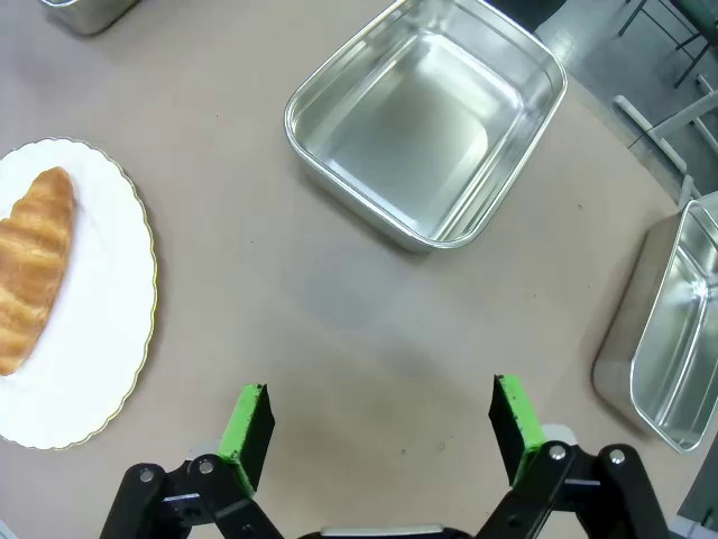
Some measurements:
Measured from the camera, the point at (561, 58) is 140.2 centimeters away.
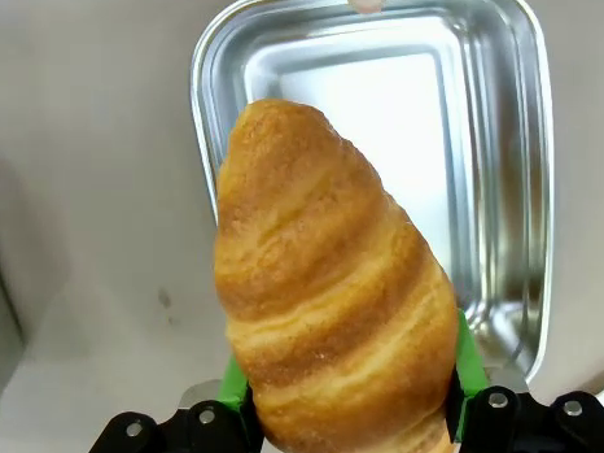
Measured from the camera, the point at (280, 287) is 10.2 centimeters away.
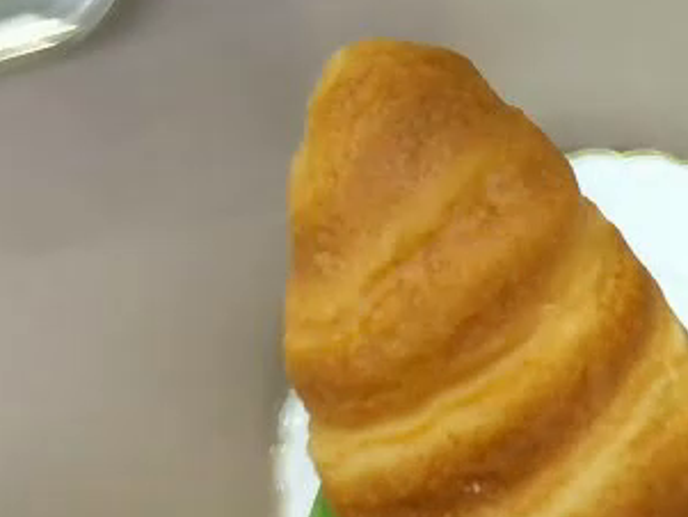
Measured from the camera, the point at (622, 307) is 10.4 centimeters away.
